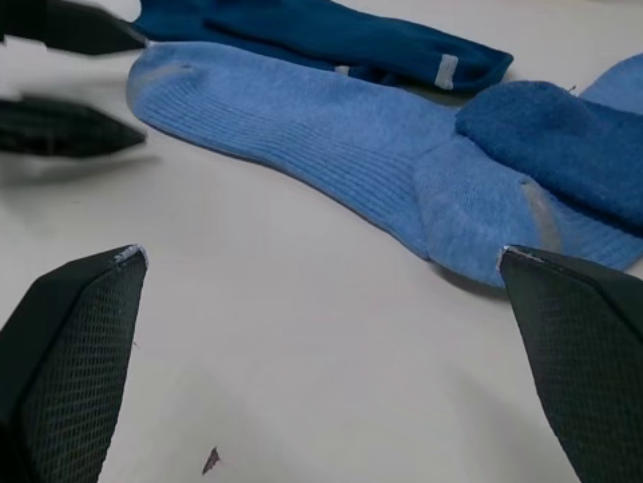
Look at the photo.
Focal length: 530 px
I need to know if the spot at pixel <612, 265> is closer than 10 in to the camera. yes
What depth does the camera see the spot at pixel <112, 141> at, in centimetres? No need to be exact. 21 cm
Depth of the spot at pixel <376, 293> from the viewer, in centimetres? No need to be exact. 18 cm
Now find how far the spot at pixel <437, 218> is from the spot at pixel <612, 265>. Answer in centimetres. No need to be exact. 6 cm
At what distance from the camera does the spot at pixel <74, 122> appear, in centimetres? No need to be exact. 20 cm
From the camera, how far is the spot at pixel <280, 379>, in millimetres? 151 mm
